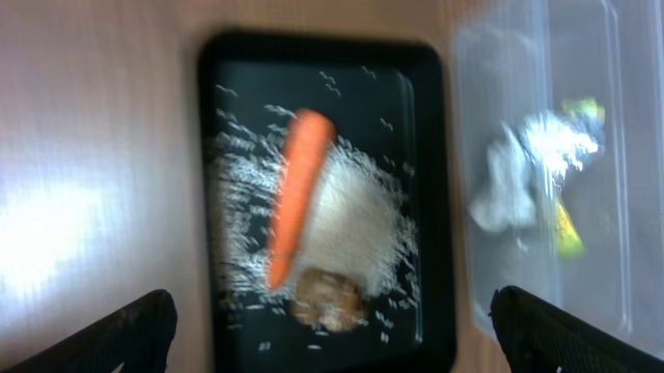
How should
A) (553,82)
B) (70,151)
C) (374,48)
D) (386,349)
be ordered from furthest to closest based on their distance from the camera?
(553,82)
(386,349)
(374,48)
(70,151)

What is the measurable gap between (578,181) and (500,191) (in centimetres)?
10.6

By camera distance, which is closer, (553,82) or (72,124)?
(72,124)

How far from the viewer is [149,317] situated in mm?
82

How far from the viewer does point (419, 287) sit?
299 mm

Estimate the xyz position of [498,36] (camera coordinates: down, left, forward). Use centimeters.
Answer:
(-11.9, -13.0, 26.4)

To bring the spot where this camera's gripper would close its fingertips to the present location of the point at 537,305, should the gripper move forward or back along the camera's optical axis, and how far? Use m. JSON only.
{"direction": "back", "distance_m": 0.017}

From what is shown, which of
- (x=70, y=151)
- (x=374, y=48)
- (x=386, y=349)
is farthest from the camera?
(x=386, y=349)

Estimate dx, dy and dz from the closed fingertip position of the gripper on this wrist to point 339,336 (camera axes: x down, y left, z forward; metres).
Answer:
(0.089, -0.005, 0.181)

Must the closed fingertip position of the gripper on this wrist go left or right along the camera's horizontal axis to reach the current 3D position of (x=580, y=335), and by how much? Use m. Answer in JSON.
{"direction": "right", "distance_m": 0.049}

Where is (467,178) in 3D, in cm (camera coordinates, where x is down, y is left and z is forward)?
(-0.8, -12.2, 30.9)

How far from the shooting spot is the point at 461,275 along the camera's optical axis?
0.32 m

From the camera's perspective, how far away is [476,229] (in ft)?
1.00

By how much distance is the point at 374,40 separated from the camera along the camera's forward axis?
0.831 feet

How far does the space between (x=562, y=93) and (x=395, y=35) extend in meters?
0.17

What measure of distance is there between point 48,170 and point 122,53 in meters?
0.09

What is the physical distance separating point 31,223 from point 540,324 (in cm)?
27.2

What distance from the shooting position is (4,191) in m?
0.20

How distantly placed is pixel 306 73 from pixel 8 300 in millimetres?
246

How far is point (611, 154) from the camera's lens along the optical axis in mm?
294

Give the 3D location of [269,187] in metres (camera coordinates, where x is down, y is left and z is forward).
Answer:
(0.000, 0.049, 0.255)

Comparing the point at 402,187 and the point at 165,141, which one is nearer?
the point at 165,141

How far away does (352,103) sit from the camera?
0.904 feet

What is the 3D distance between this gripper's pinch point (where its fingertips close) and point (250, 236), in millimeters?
168

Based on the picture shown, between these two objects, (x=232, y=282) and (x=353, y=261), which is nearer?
(x=232, y=282)

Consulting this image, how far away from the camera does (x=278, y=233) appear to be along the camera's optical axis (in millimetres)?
243

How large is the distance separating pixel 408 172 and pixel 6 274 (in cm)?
28.8
